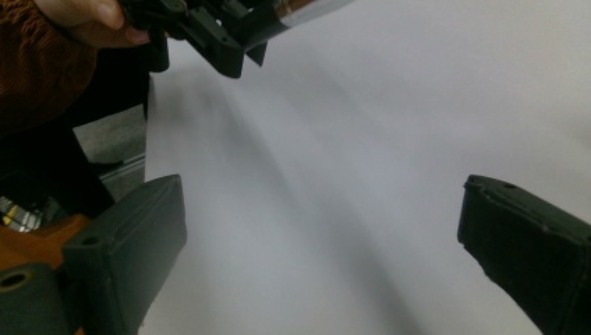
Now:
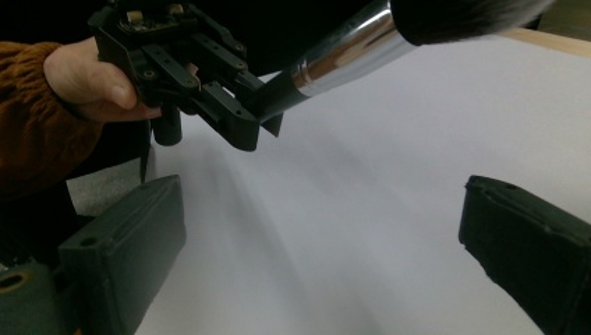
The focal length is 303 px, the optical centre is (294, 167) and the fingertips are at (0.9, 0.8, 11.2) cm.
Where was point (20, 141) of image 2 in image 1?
[16, 68]
